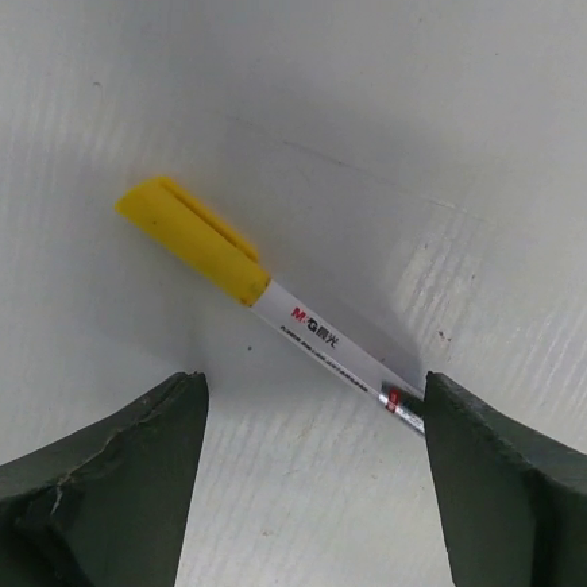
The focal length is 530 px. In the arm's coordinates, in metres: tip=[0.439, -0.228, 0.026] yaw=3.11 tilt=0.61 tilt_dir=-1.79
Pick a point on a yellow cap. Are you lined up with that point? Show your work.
Yellow cap: pixel (157, 205)
Going straight down, the gripper lands at: (310, 375)
Gap right in the image ≈ -0.039 m
Gap up in the image ≈ 0.049 m
Image right, in the arm's axes = (cos(yaw), sin(yaw)) = (cos(3.11), sin(3.11)) = (-1.000, 0.032)
Image up, in the arm's axes = (-sin(yaw), cos(yaw)) = (-0.032, -1.000)
Move = gap right × image right + gap up × image up = -0.039 × (-1.000, 0.032) + 0.049 × (-0.032, -1.000) = (0.037, -0.050) m
Target = tip + move = (0.439, -0.228) + (0.037, -0.050) = (0.476, -0.278) m
Length of the move = √(0.037² + (-0.050)²) = 0.062 m
Lined up (within 0.02 m)? 0.062 ≥ 0.02, so no
